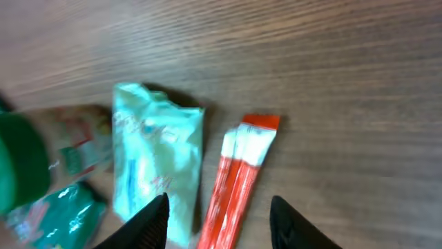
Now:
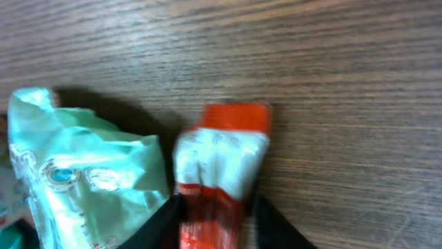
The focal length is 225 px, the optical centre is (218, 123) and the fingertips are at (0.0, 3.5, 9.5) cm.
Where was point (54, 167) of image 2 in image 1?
[144, 124]
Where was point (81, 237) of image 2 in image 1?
[151, 169]
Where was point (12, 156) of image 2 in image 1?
[114, 121]
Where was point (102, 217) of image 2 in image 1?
[163, 157]
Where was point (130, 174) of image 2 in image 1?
[186, 131]
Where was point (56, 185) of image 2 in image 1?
[144, 134]
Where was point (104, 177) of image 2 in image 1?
[170, 133]
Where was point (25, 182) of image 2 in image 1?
[119, 136]
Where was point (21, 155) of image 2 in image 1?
[123, 118]
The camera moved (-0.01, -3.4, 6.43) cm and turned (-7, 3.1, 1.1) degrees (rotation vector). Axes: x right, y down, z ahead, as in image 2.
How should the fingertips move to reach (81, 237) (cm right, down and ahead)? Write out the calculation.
Match in image 1: (151, 169)
Lens distortion: small
Without the rotation = (151, 169) rotated by (7, -3.1, -1.1) degrees = (139, 143)
Disparity in y = 143 − 237 = -94 px
Pixels from centre = 143 − 123 = 20 px
Depth = (focal length × move down − pixels from centre × move ahead) / disparity = (225 × (-3.4) − 20 × 6.43) / (-94) = (-765 − 128.6) / (-94) = -893.6 / (-94) = 9.5 cm
Right of the camera = (x − centre x) × depth / focal length = (81 − 218) × 9.5 / 225 = -5.8 cm
Down from the camera = (y − centre y) × depth / focal length = (237 − 123) × 9.5 / 225 = 4.8 cm
Offset = (right, down, depth) − fingertips = (-5.8, 4.8, 9.5) − (0.0, 3.5, 9.5) = (-5.8, 1.3, 0.0) cm
Is that point where the fingertips would close? no
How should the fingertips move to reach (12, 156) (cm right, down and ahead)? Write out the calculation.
Match in image 1: (114, 121)
Lens distortion: small
Without the rotation = (114, 121) rotated by (7, -3.1, -1.1) degrees = (98, 95)
Disparity in x = 98 − 12 = 86 px
Pixels from centre = 98 − 218 = -120 px
Depth = (focal length × move right − pixels from centre × move ahead) / disparity = (225 × (-0.01) − (-120) × 6.43) / 86 = (-2.25 − (-771.6)) / 86 = 769.35 / 86 = 8.9 cm
Right of the camera = (x − centre x) × depth / focal length = (12 − 218) × 8.9 / 225 = -8.1 cm
Down from the camera = (y − centre y) × depth / focal length = (156 − 123) × 8.9 / 225 = 1.3 cm
Offset = (right, down, depth) − fingertips = (-8.1, 1.3, 8.9) − (0.0, 3.5, 9.5) = (-8.1, -2.2, -0.6) cm
Is that point where the fingertips would close? no
